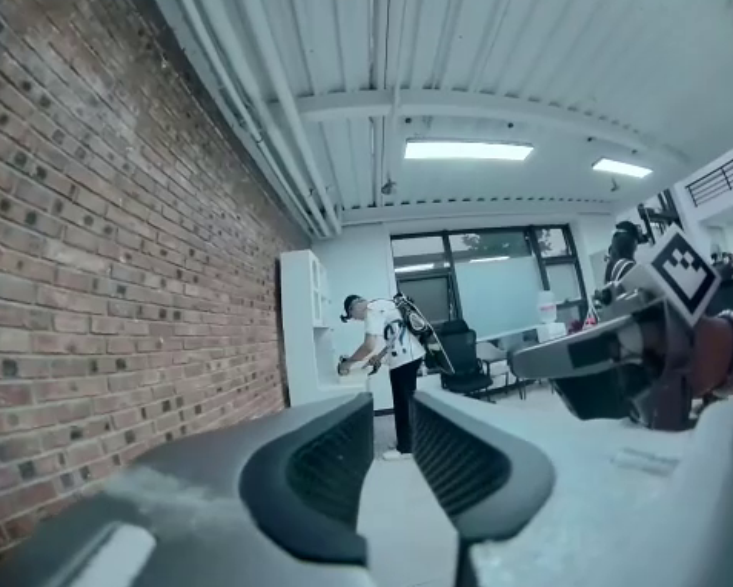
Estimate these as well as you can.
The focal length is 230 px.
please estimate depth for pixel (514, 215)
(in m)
Approximately 3.00 metres.
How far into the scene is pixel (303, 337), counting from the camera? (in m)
Approximately 1.79 metres.
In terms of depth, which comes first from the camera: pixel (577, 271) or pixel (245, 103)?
Pixel (245, 103).
